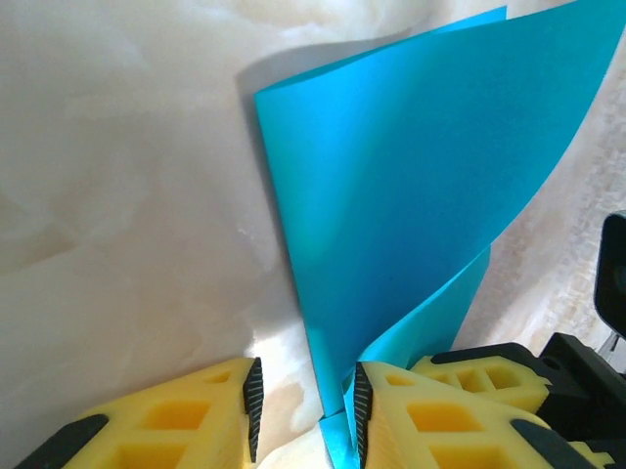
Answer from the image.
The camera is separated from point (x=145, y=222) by 68 millimeters.
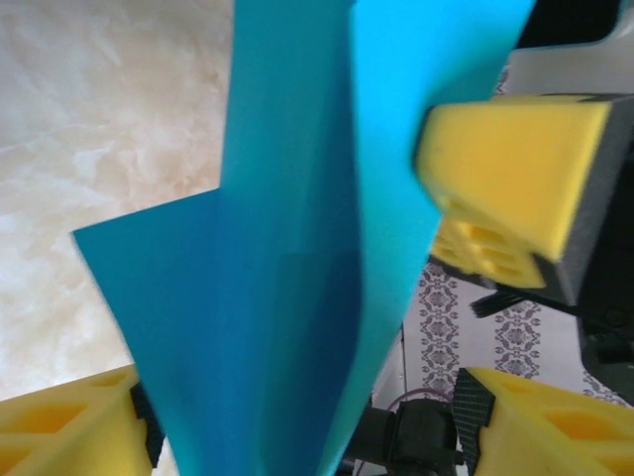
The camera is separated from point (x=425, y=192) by 86 millimeters.
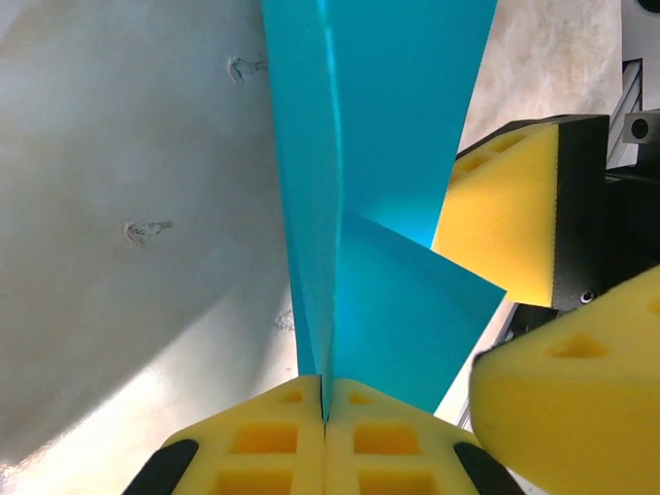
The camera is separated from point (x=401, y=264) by 109 millimeters.
